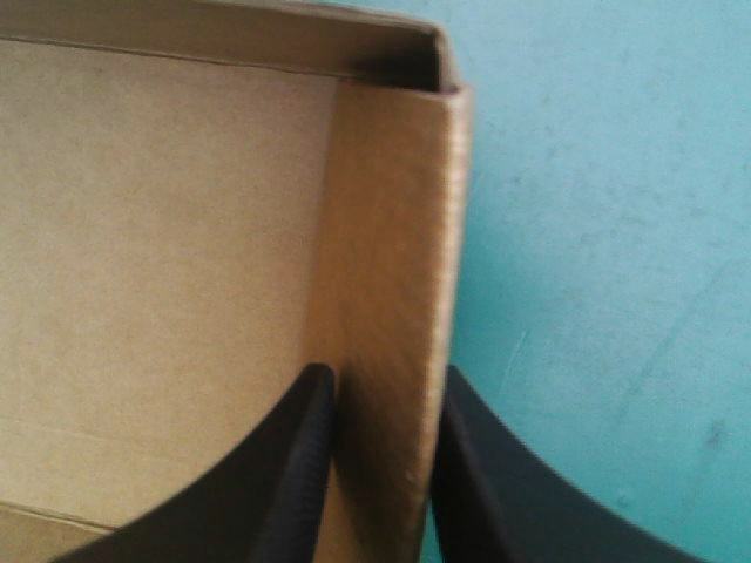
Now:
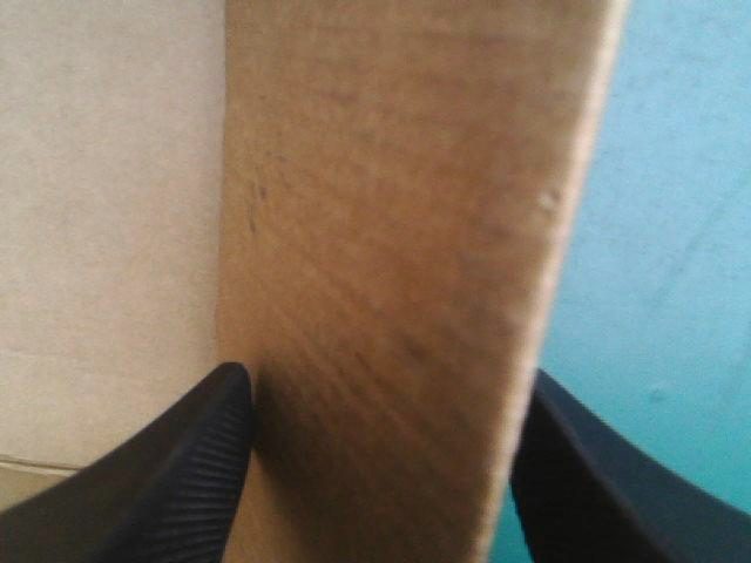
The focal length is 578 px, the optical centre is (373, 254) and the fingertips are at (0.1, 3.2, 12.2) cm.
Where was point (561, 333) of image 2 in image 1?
[537, 441]
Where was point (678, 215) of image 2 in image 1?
[631, 345]
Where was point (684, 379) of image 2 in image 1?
[647, 487]
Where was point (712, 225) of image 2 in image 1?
[661, 354]
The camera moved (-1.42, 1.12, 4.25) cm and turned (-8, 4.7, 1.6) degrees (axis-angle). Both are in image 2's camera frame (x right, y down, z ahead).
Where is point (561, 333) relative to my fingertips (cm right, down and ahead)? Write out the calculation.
Same point in image 1: (537, 441)
Lens distortion: small
Without the rotation = (537, 441) rotated by (8, -4.7, -1.6) degrees = (486, 349)
Parallax in x = 486 - 561 = -75 px
Pixels from centre = 486 - 373 = 113 px
Depth = (focal length · move right - pixels from centre · move ahead) / parallax = (578 · (-1.42) - 113 · 4.25) / (-75) = (-820.76 - 480.25) / (-75) = -1301.01 / (-75) = 17.3 cm
Right of the camera = (x - centre x) · depth / focal length = (561 - 373) · 17.3 / 578 = 5.6 cm
Down from the camera = (y - centre y) · depth / focal length = (333 - 254) · 17.3 / 578 = 2.4 cm
From the fingertips = (right, down, depth) - fingertips = (5.6, 2.4, 17.3) - (0.1, 3.2, 12.2) = (5.5, -0.8, 5.1) cm
Is that point where the fingertips would close? no
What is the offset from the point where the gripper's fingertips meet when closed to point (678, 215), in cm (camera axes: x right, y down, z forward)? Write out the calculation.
Same point in image 1: (631, 345)
Lens distortion: small
Without the rotation = (631, 345) rotated by (8, -4.7, -1.6) degrees = (575, 256)
Parallax in x = 575 - 678 = -103 px
Pixels from centre = 575 - 373 = 202 px
Depth = (focal length · move right - pixels from centre · move ahead) / parallax = (578 · (-1.42) - 202 · 4.25) / (-103) = (-820.76 - 858.5) / (-103) = -1679.26 / (-103) = 16.3 cm
Right of the camera = (x - centre x) · depth / focal length = (678 - 373) · 16.3 / 578 = 8.6 cm
Down from the camera = (y - centre y) · depth / focal length = (215 - 254) · 16.3 / 578 = -1.1 cm
From the fingertips = (right, down, depth) - fingertips = (8.6, -1.1, 16.3) - (0.1, 3.2, 12.2) = (8.5, -4.3, 4.1) cm
Is that point where the fingertips would close? no
